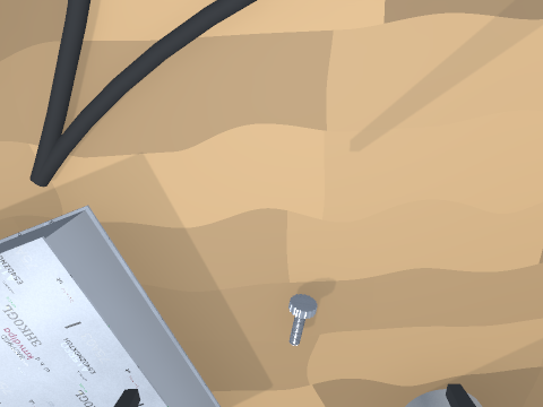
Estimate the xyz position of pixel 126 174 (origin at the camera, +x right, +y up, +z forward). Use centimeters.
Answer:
(-6.6, 1.3, 16.5)

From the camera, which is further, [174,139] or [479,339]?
[479,339]

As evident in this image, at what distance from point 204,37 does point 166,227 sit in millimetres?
88

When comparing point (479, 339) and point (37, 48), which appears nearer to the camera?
point (37, 48)

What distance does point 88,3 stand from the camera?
0.449 ft

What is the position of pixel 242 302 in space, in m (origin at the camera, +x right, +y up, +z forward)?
(-0.015, -0.053, 0.189)

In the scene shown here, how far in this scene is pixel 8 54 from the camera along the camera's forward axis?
14.9 cm

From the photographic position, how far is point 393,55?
0.460 feet

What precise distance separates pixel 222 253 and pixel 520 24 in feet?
0.536

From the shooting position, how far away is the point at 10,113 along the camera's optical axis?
0.517 ft

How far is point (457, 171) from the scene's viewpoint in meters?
0.156

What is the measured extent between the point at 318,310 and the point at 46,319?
0.126m

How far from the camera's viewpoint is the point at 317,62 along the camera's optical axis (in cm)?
14.3

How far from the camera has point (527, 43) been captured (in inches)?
5.33

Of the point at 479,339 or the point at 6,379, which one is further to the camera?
the point at 479,339

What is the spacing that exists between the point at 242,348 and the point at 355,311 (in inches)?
2.67

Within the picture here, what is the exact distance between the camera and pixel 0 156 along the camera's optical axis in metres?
0.165
